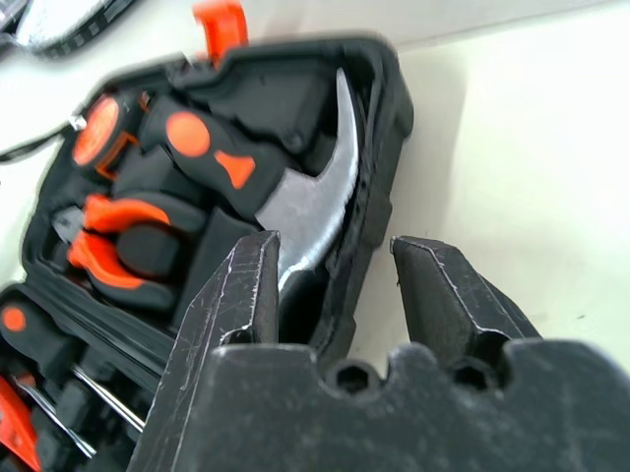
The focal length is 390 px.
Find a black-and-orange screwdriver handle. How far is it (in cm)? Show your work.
Pixel: (209, 149)
Endpoints: (191, 178), (228, 124)
Apparent size = sqrt((228 - 191)^2 + (178 - 124)^2) = 65 px
Real size: about 3.1 cm
Distance from the camera = focal length * real size / apparent size = 390 * 3.1 / 65 = 18.6 cm
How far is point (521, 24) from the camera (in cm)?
15.6
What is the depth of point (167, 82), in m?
0.22
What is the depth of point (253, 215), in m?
0.15
